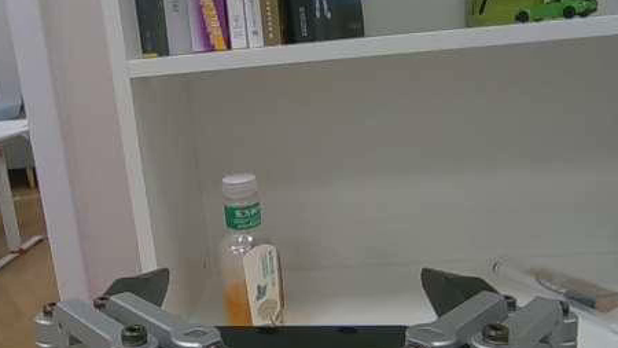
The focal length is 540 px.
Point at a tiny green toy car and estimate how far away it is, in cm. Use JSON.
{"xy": [563, 6], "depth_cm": 54.0}
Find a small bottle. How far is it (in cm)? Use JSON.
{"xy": [243, 235], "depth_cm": 61.4}
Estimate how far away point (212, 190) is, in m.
0.833
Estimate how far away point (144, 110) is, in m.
0.604
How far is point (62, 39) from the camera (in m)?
0.810
